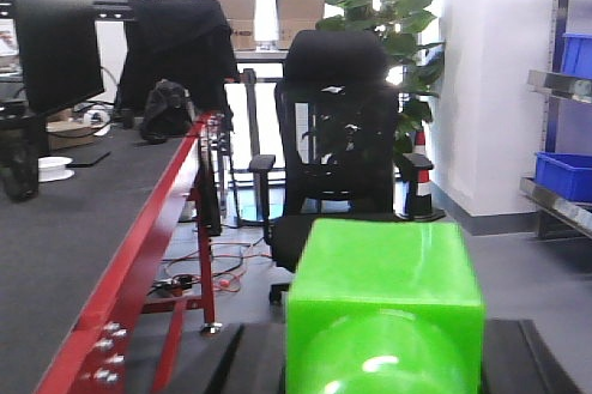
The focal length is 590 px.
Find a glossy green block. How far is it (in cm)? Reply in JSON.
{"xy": [387, 308], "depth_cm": 9.0}
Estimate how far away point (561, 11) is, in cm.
269.0
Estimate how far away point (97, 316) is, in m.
0.806
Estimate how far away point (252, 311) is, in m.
2.338
